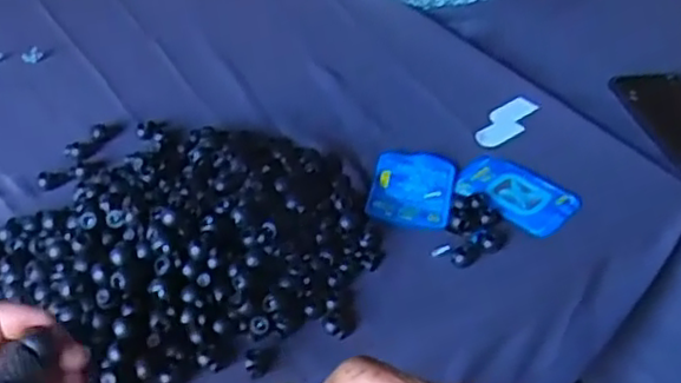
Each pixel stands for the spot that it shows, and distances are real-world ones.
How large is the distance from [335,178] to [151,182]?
0.491ft

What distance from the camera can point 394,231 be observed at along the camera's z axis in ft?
1.981

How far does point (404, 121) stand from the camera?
727 mm

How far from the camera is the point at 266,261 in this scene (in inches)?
21.00

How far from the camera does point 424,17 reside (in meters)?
0.899

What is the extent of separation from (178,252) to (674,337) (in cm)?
49.0

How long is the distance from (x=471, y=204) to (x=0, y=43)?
0.510 meters

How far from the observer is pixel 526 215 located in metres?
0.635

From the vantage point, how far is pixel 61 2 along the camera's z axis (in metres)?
0.879

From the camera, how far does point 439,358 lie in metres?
0.568

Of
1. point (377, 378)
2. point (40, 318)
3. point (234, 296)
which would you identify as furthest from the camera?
point (234, 296)

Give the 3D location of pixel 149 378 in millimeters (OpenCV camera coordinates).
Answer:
(-118, 116, 469)

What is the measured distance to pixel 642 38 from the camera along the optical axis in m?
0.900

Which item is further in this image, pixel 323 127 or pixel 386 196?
pixel 323 127

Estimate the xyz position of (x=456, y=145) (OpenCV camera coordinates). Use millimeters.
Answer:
(102, -39, 706)

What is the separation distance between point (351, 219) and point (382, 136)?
0.141 metres

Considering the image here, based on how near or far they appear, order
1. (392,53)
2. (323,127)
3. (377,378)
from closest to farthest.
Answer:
(377,378) < (323,127) < (392,53)

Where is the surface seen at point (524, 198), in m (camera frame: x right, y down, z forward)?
(0.150, 0.007, 0.649)

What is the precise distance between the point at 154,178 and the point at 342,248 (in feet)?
0.499

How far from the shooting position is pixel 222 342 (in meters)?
0.505

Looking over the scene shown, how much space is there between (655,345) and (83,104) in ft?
1.942

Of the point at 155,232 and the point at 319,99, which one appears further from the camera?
the point at 319,99

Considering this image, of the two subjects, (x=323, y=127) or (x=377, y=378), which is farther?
(x=323, y=127)
